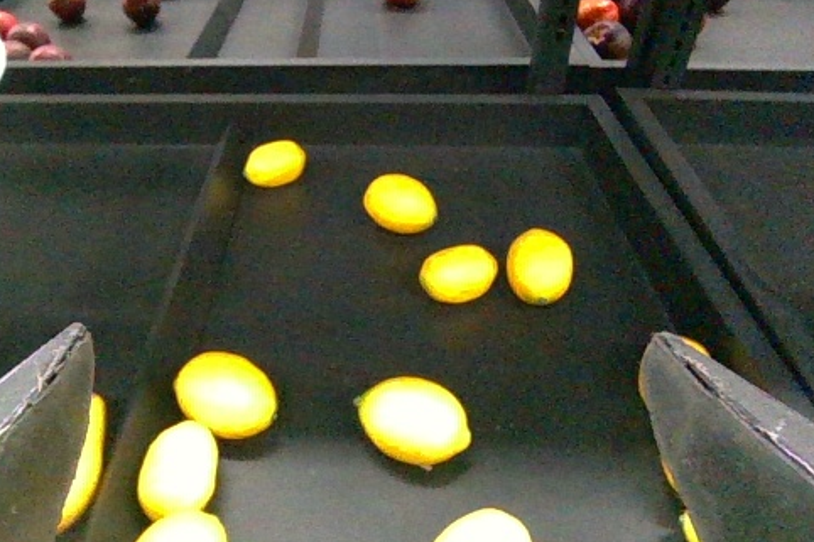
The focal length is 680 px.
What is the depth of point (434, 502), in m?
0.530
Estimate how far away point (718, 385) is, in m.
0.087
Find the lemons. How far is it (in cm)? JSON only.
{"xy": [412, 421], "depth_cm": 54.0}
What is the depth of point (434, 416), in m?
0.540
